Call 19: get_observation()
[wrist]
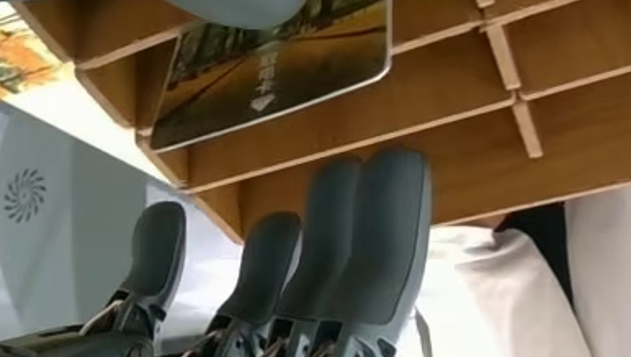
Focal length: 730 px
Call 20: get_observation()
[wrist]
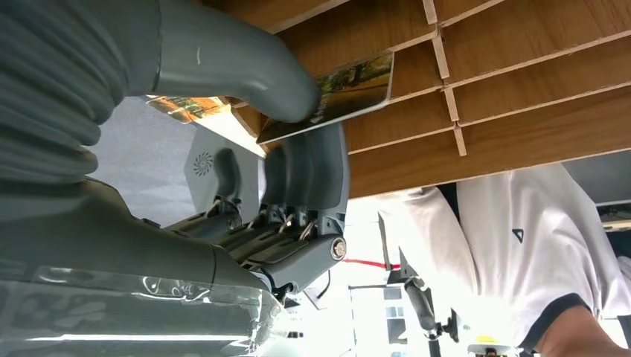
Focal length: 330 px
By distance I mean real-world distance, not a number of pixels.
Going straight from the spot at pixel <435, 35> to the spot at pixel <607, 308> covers 71 cm.
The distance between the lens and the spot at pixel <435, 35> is 11 cm.
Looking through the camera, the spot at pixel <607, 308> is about 58 cm away.
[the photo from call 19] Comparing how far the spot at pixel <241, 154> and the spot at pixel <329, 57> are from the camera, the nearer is the spot at pixel <329, 57>.
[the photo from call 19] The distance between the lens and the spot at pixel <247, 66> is 14 cm.
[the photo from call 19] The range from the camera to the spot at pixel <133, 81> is 18 cm.
